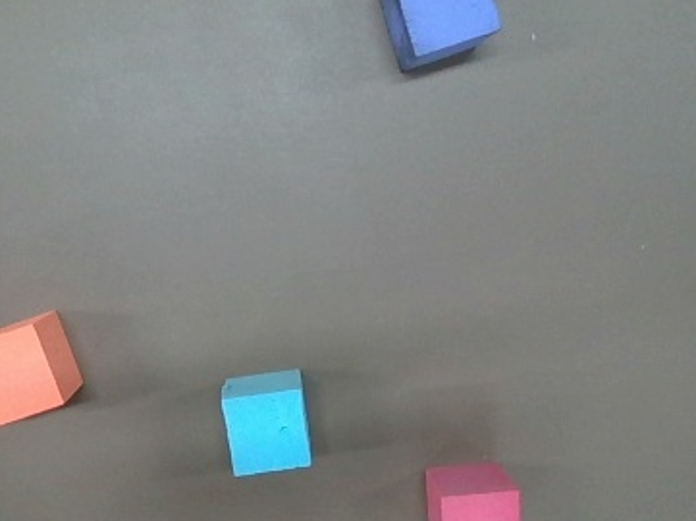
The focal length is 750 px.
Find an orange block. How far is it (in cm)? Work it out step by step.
Location: (22, 373)
Edge pixels: (5, 328), (37, 413)
Span in pixels = sqrt((37 - 5)**2 + (413 - 328)**2) = 91 px
Physical span ~ 6.4 cm
Distance = focal length * physical span / span in pixels = 750 * 6.4 / 91 = 52.7 cm
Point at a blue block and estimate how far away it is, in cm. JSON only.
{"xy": [438, 2], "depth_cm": 47.9}
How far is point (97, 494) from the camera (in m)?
0.615
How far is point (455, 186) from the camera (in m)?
0.563
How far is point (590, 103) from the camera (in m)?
0.550
